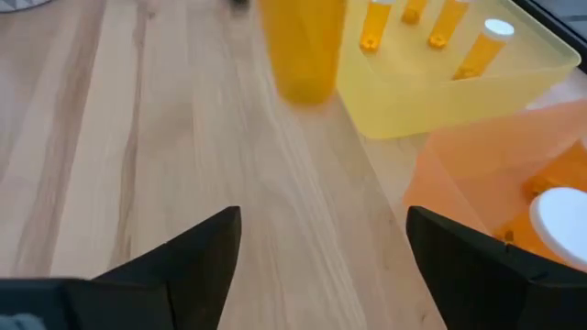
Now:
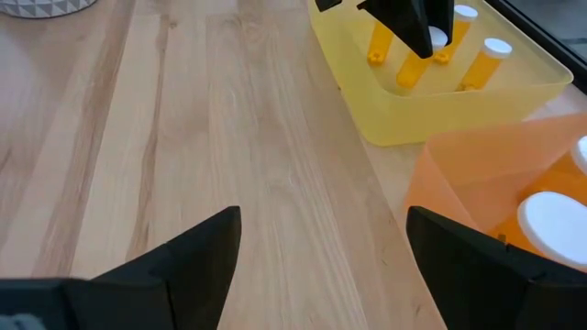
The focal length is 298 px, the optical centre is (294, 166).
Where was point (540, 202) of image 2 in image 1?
[555, 199]
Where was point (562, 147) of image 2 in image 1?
[571, 135]
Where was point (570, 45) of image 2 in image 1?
[569, 23]
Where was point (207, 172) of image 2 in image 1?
[193, 176]
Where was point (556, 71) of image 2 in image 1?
[561, 53]
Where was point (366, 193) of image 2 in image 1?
[364, 192]
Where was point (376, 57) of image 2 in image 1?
[370, 43]
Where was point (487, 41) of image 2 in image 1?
[488, 23]
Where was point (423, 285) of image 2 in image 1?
[427, 289]
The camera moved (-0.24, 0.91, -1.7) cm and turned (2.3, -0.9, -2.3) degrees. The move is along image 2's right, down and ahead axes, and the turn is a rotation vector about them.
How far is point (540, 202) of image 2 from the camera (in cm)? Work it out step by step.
Same point in image 1: (555, 199)
Lens distortion: small
With the camera's turn undone = (555, 199) rotated by (-2.3, 0.9, 2.3) degrees = (563, 223)
Shift in x = 563 − 540 = 23 px
Pixels from centre = 563 − 294 = 269 px
Depth = (focal length × move right − pixels from centre × move ahead) ÷ shift = (298 × (-0.24) − 269 × (-1.7)) ÷ 23 = (-71.52 − (-457.3)) ÷ 23 = 385.78 ÷ 23 = 16.8 cm
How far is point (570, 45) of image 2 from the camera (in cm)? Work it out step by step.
Same point in image 1: (569, 23)
Lens distortion: small
With the camera's turn undone = (569, 23) rotated by (-2.3, 0.9, 2.3) degrees = (578, 47)
Shift in x = 578 − 570 = 8 px, too small to triangulate
Estimated depth ≈ 40.5 cm
